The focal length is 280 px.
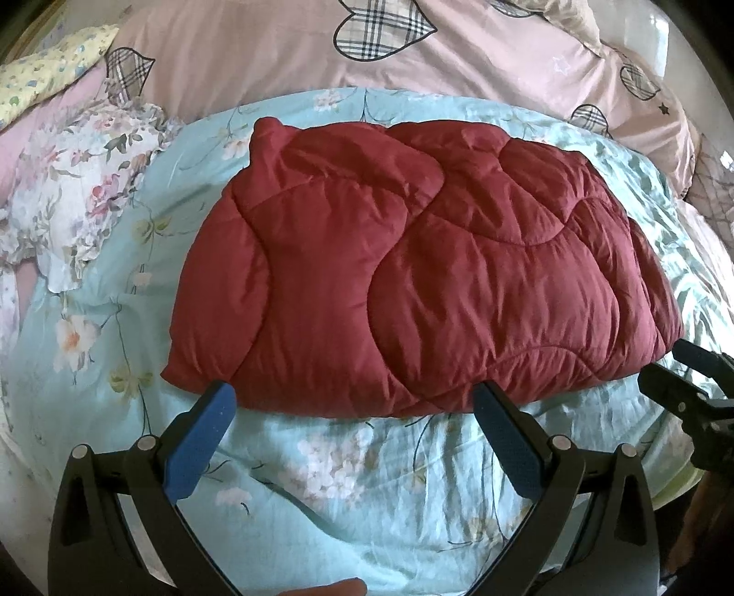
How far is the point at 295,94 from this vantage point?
0.435m

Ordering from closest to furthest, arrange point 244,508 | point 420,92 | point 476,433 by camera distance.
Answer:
point 244,508 → point 476,433 → point 420,92

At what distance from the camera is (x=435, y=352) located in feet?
0.486

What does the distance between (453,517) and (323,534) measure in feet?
0.341

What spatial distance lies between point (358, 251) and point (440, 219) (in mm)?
64

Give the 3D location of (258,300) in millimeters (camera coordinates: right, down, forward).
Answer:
(-58, 0, 167)

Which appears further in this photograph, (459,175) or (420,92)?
(420,92)

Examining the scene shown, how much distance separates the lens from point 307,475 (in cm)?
18.3

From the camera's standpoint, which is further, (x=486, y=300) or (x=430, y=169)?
(x=430, y=169)

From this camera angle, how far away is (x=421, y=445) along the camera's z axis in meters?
0.198

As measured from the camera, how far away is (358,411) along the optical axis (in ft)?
0.542

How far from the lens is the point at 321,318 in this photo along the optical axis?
157 mm

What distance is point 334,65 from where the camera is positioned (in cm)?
39.5

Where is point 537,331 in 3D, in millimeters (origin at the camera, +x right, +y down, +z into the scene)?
(111, 19, 146)

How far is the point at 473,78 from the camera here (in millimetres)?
409

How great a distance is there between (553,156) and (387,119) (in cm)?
30.1

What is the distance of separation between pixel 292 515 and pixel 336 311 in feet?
0.512

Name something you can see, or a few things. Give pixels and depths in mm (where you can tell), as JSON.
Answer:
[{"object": "pale blue floral sheet", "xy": [349, 486], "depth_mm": 183}, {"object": "floral garment", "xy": [78, 197]}, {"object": "red padded coat", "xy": [413, 266], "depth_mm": 170}]
